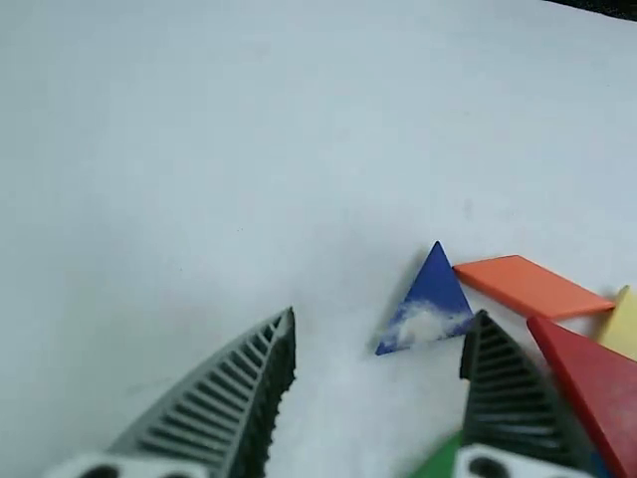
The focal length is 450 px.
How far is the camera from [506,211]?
0.231 m

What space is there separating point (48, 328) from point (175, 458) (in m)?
0.146

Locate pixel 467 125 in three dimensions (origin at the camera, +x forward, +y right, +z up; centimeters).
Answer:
(26.4, 8.7, 6.6)

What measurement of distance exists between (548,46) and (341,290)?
23.6cm

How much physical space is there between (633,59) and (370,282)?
25.5 centimetres

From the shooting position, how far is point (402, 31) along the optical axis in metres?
0.312

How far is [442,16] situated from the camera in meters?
0.322

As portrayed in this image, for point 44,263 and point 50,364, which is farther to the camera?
point 44,263

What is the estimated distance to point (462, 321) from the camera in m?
0.190

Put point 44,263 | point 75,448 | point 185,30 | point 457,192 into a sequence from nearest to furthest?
point 75,448
point 44,263
point 457,192
point 185,30

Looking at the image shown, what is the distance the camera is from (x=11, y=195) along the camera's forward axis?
23.1 centimetres

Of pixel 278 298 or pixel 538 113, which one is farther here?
pixel 538 113

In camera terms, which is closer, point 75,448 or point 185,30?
point 75,448

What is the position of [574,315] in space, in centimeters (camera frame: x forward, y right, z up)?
(19.7, 11.1, -3.3)

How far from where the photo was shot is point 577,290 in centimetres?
20.0

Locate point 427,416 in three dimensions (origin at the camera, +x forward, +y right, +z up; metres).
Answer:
(0.175, 0.042, -0.069)

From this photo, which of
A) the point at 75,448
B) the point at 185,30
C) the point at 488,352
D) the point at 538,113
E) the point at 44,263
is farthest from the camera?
the point at 185,30

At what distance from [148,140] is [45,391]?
0.138m

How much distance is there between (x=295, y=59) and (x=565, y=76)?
175mm

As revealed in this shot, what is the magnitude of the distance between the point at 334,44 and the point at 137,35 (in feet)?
0.440

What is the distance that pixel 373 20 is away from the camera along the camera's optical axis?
319 mm

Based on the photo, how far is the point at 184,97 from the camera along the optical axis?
0.273m

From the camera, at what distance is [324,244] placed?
8.55 inches
